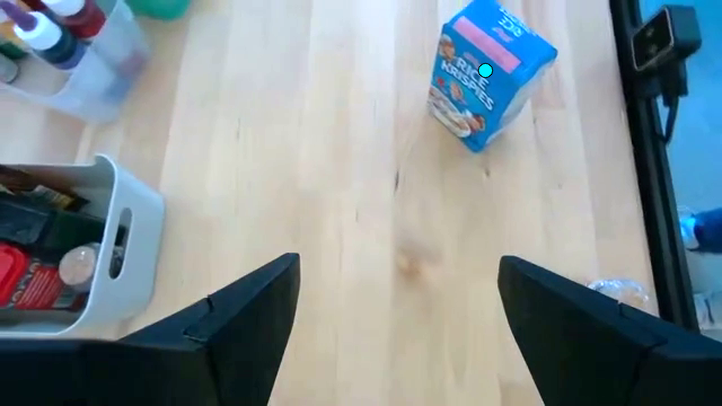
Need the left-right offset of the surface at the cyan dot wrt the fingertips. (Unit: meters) right: 0.077 m
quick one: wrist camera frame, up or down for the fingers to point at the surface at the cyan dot up
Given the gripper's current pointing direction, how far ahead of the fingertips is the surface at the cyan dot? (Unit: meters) 0.184 m
